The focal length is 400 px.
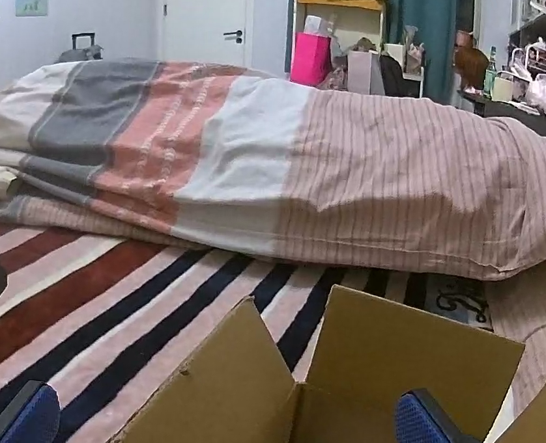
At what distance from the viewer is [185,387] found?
17.0 centimetres

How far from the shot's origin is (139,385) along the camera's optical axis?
14.10 inches

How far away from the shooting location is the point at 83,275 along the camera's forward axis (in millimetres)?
528

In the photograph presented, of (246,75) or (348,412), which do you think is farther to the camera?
(246,75)

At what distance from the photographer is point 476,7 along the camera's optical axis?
233.8 cm

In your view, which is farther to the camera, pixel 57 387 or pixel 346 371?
pixel 57 387

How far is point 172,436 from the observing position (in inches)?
6.06

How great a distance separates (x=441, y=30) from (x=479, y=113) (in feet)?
4.43

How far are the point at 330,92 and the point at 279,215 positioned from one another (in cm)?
32.0

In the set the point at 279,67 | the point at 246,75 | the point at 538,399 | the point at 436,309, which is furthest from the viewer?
the point at 279,67

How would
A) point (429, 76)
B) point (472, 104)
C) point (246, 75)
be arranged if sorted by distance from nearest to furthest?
point (246, 75), point (472, 104), point (429, 76)

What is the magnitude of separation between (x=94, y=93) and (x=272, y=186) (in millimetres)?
441

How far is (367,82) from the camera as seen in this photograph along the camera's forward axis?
8.161 ft

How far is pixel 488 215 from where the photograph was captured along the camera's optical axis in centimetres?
47.7

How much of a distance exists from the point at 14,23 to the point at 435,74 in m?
2.83

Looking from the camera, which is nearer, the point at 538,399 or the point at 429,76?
the point at 538,399

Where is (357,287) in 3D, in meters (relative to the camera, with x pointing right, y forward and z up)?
(0.126, 0.580, -0.095)

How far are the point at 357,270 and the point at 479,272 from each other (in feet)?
0.66

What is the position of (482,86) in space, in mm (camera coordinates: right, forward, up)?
(1219, 2008, 808)

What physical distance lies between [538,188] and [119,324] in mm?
548

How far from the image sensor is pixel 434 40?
2.43 metres

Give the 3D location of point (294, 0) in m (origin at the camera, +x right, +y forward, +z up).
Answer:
(0.200, 2.576, 1.597)

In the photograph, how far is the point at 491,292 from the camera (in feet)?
1.77
